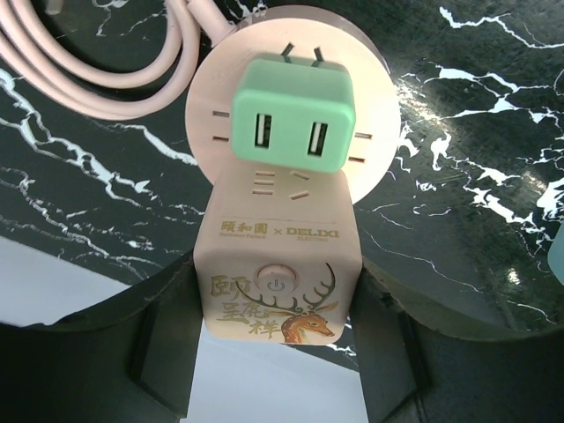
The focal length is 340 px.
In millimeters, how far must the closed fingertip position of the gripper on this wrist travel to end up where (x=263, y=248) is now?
42

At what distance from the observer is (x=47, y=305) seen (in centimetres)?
32.1

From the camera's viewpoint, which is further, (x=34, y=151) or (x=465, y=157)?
(x=34, y=151)

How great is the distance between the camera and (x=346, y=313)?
125 millimetres

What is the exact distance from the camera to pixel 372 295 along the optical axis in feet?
0.355

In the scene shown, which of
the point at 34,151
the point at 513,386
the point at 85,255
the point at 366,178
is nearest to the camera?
the point at 513,386

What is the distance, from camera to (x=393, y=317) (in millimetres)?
89

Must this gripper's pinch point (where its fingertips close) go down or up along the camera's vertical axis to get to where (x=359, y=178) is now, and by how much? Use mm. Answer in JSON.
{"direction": "up", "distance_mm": 37}

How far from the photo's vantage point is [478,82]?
0.165m

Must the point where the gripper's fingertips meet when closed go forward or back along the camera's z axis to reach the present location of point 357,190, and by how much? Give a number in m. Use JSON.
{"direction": "forward", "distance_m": 0.024}

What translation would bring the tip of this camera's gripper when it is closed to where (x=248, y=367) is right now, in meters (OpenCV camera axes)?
(-0.034, 0.143, 0.213)

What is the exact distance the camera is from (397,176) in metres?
0.202

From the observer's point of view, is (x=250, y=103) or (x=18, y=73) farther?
(x=18, y=73)

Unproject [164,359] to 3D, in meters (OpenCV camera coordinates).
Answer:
(-0.032, 0.039, 0.092)

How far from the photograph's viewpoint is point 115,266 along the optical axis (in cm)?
27.7

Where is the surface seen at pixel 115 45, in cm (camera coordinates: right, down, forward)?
(-8.4, -8.4, 16.9)

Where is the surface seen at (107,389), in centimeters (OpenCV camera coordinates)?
(-3.3, 3.3, 6.4)

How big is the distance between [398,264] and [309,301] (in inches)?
5.86

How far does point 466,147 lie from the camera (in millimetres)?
187

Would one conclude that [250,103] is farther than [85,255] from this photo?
No

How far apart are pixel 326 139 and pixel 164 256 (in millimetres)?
194

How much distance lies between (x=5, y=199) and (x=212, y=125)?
7.38 inches

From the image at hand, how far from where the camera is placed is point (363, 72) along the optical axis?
139mm

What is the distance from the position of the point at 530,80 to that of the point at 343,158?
118 millimetres

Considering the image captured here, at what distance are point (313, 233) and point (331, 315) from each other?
32 millimetres

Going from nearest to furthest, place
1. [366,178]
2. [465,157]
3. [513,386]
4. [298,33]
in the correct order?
[513,386], [298,33], [366,178], [465,157]

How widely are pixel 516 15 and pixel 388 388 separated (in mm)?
161
